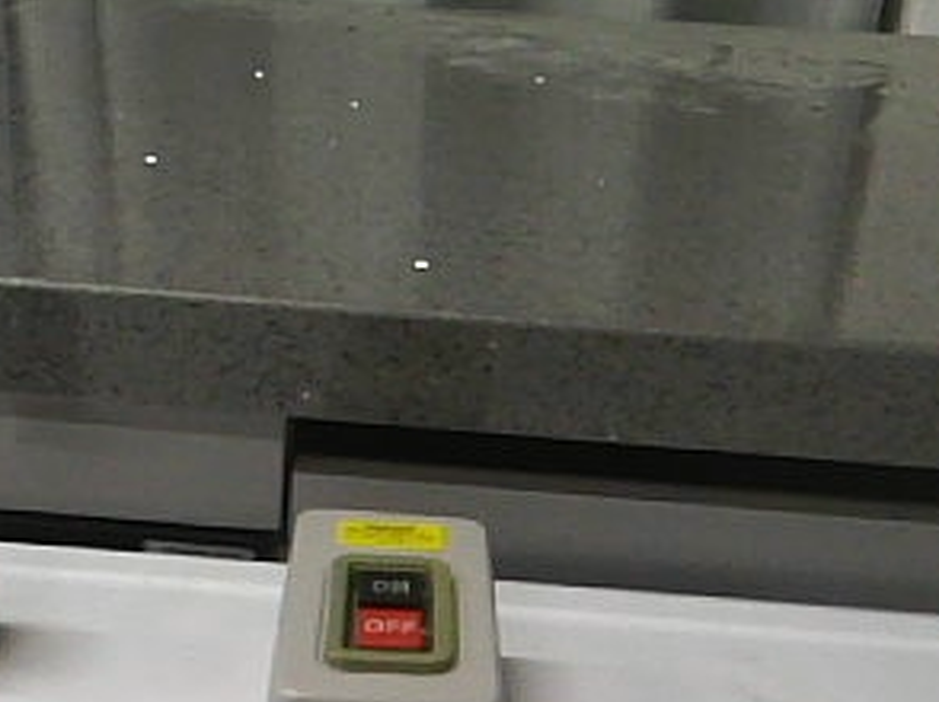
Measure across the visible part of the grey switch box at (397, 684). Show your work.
Physical size ≈ 5.6 cm
Endpoints: (272, 676), (502, 692)
Apparent size = √((502 - 272)² + (692 - 676)²) = 231 px
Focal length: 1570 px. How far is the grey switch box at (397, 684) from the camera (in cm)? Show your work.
Depth = focal length · physical size / apparent size = 1570 · 5.6 / 231 = 38.1 cm
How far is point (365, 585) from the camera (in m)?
0.418
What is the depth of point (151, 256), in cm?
52.2
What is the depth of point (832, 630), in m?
0.513
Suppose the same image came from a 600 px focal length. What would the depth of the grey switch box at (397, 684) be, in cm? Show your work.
Depth = focal length · physical size / apparent size = 600 · 5.6 / 231 = 14.5 cm
